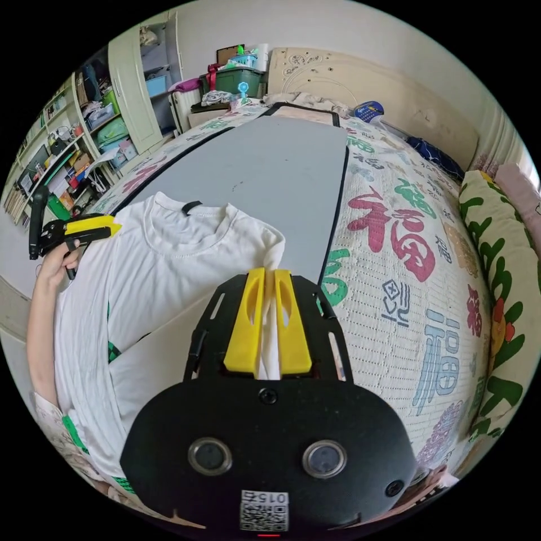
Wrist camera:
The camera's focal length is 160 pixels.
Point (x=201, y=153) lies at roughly 19 inches from the camera.
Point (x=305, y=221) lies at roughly 12 inches from the camera.
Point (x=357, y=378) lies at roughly 7 inches from the camera.
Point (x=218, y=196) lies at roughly 13 inches from the camera.
